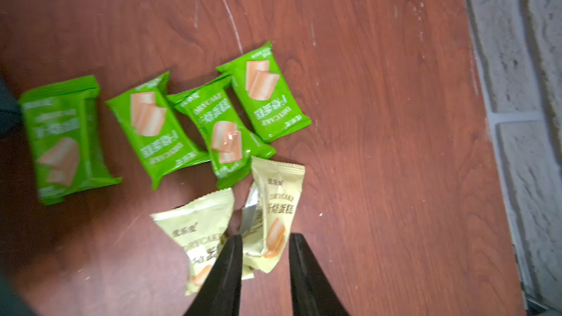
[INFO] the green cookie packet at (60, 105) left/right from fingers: Left: 149 mm
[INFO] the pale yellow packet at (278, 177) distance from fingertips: 69 mm
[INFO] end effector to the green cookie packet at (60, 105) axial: 75 mm
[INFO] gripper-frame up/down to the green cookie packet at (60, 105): Up: 37 mm
